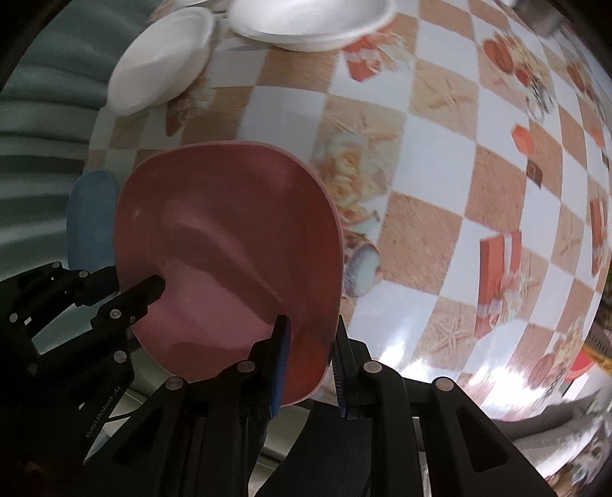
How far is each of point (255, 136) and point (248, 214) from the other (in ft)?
0.309

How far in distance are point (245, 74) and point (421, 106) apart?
0.529ft

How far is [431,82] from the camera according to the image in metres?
0.141

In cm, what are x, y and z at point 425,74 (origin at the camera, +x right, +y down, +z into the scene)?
(10.5, -16.4, 14.1)

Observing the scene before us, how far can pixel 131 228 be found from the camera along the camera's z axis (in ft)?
0.439

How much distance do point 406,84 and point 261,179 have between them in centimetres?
15.7

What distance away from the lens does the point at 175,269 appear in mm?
152

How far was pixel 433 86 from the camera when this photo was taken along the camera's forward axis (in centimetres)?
14.2

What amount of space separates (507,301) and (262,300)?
0.224 meters

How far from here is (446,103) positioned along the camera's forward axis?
0.143 m

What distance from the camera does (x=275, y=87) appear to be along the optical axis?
0.552 ft

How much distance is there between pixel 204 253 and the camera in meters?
0.147

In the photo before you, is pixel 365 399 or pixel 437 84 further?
pixel 437 84

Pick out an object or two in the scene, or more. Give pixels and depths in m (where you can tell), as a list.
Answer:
- pink plate [229, 244]: 0.144 m
- tablecloth [439, 190]: 0.162 m
- blue plate [89, 226]

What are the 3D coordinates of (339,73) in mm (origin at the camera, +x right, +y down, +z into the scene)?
(28, -160, 155)

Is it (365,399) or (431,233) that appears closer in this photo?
(365,399)

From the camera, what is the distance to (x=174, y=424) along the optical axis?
0.045m
